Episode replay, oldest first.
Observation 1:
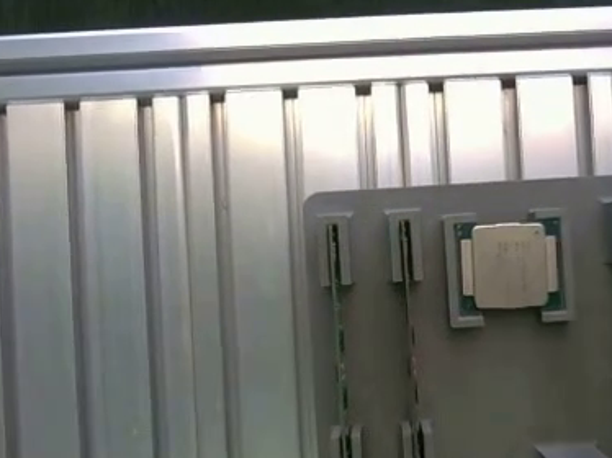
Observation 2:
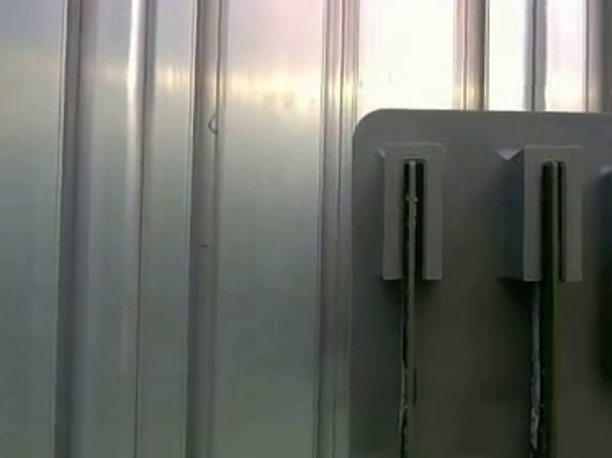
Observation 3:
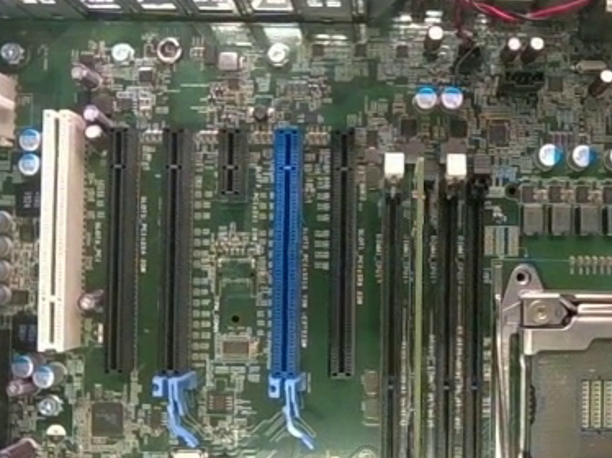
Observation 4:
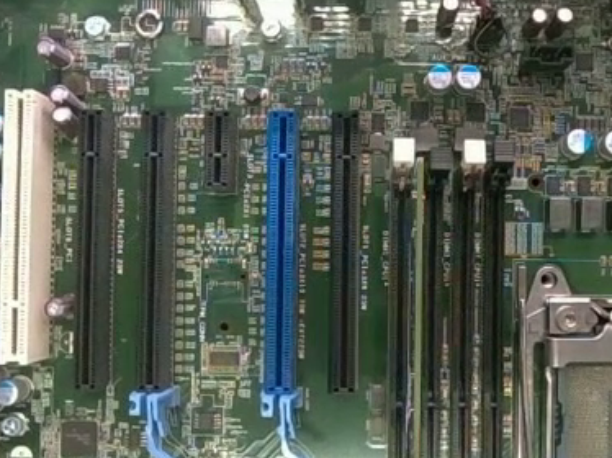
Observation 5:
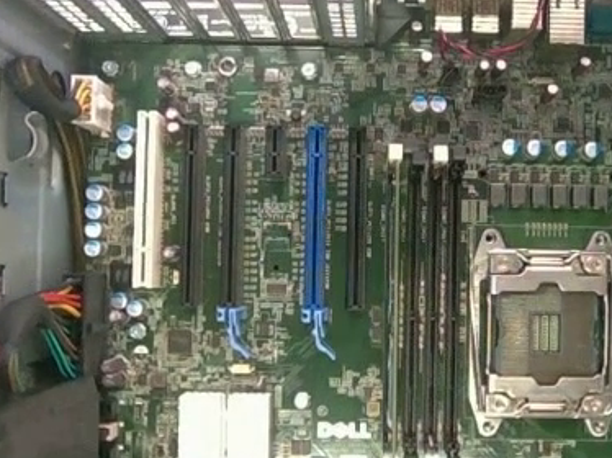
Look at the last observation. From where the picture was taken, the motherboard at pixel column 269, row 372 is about 33 centimetres away.
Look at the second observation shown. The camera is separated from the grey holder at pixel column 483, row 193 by 18 centimetres.
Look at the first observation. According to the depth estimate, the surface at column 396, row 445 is 33 centimetres from the camera.
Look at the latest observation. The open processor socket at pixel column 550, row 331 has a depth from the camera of 31 centimetres.
